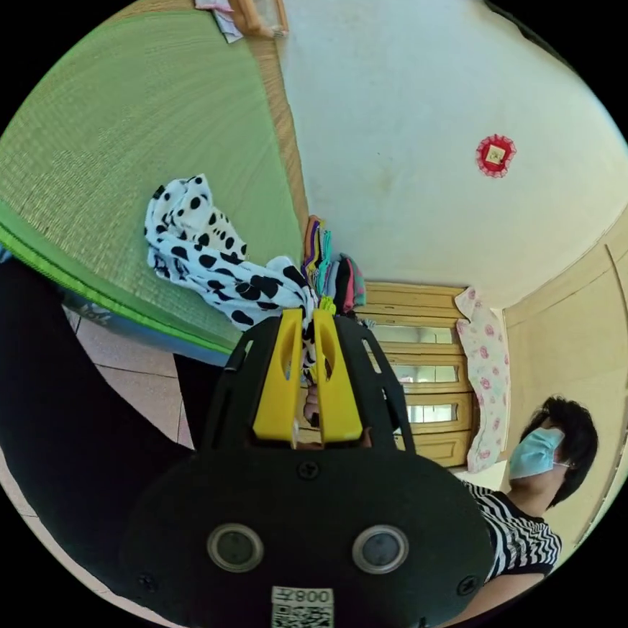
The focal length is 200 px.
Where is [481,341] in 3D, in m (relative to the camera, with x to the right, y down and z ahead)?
(2.615, 0.410, 2.508)

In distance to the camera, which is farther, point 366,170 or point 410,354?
point 410,354

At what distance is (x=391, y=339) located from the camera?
279.0 centimetres

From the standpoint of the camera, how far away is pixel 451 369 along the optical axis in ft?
8.329

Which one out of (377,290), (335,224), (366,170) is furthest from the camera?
(377,290)

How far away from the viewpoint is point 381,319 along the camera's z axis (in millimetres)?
2846

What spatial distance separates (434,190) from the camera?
140.5cm

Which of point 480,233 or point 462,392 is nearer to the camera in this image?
point 480,233

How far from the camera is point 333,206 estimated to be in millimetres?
1784

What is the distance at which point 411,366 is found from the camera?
2.635 m

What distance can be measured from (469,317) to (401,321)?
3.854 ft

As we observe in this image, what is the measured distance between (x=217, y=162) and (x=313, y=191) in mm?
1413

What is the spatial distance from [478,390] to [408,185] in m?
2.736

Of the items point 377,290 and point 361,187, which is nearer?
point 361,187

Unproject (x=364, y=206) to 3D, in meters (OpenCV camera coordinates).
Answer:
(0.485, -1.018, 1.746)

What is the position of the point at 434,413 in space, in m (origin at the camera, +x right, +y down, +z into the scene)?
(1.717, 1.402, 2.374)

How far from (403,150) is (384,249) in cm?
130.5

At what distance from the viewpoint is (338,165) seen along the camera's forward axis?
1.348m

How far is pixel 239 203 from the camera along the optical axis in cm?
59.3

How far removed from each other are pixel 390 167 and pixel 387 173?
0.177ft

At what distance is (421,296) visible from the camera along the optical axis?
289.0cm

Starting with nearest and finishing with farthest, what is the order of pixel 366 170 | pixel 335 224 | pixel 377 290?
1. pixel 366 170
2. pixel 335 224
3. pixel 377 290

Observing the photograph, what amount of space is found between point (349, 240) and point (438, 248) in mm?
1119
